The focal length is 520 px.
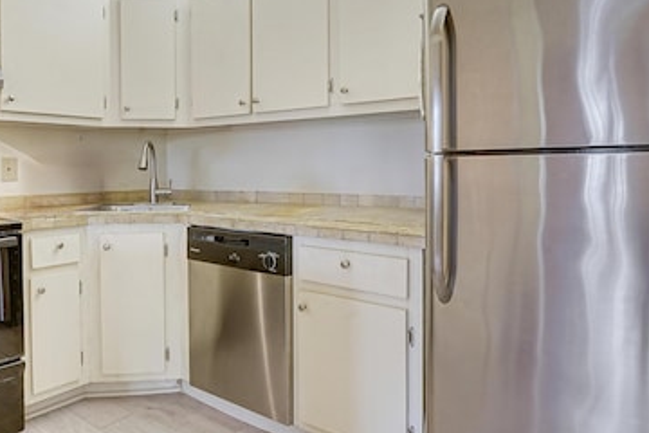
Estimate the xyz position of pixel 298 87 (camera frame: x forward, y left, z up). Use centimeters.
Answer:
(224, 12, 58)

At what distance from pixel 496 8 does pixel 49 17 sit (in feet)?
6.55

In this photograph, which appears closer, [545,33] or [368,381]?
[545,33]

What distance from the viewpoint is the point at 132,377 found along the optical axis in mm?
2389

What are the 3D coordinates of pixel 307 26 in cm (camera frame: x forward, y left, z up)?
(217, 8, 83)

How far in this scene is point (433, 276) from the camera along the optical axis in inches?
55.5

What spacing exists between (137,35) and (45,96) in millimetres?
559

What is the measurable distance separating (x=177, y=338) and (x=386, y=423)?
106 centimetres

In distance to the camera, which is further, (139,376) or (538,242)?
(139,376)

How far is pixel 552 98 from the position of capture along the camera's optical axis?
1191 mm

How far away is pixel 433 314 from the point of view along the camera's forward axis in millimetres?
1442

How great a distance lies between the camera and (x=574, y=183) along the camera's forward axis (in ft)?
3.90

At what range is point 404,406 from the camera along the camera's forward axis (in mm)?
1772

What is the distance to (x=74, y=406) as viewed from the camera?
7.69ft

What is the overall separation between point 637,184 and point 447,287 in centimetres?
49

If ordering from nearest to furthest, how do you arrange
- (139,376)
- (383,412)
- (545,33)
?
(545,33), (383,412), (139,376)

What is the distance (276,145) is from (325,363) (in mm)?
1225

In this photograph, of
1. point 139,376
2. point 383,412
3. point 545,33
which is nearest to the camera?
point 545,33

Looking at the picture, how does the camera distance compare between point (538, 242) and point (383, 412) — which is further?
point (383, 412)

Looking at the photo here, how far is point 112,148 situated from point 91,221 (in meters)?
0.77

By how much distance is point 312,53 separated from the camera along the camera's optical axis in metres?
2.17

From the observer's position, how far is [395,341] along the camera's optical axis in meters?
1.76

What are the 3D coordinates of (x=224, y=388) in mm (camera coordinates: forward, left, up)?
(2254, 429, -716)
